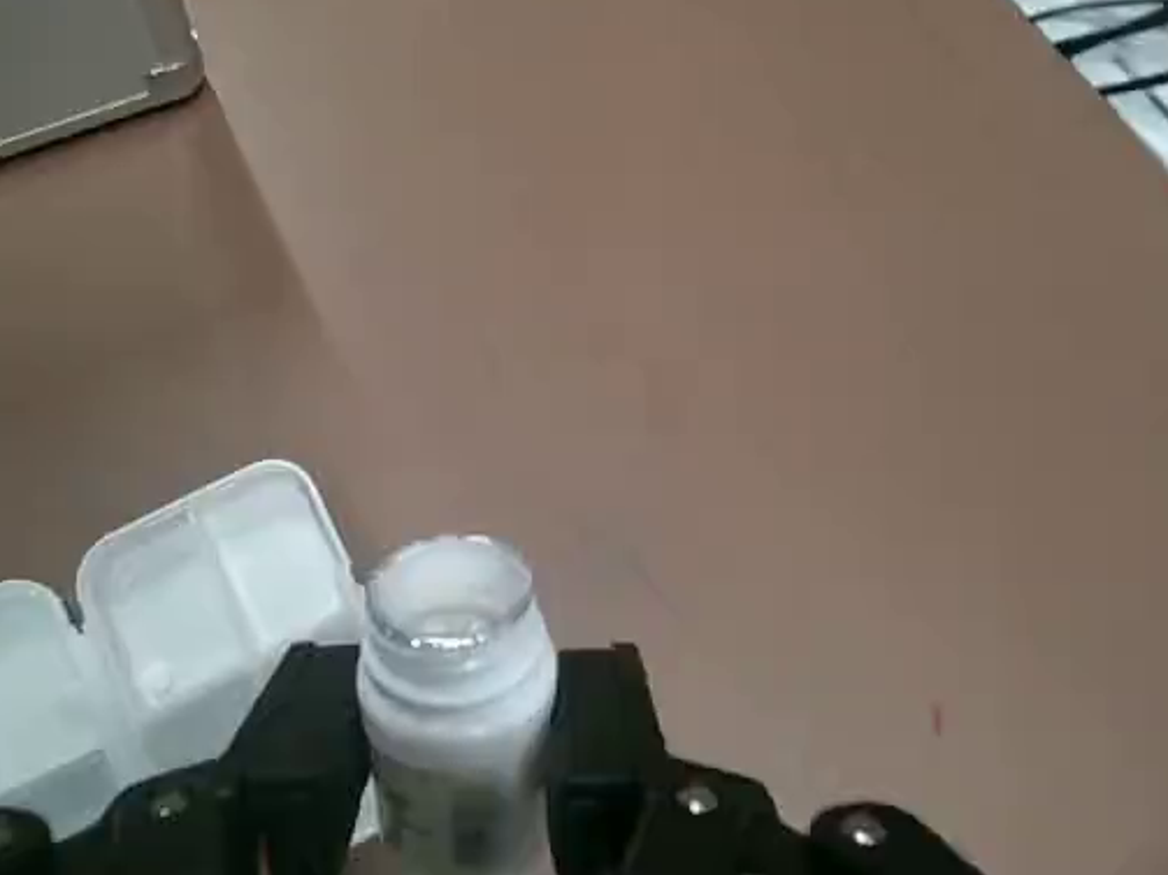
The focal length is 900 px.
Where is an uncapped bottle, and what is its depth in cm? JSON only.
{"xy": [449, 688], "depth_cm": 11.5}
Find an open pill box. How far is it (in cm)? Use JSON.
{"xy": [119, 641], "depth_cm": 25.7}
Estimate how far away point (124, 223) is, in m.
0.320
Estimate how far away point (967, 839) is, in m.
0.273
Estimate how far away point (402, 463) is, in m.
0.299
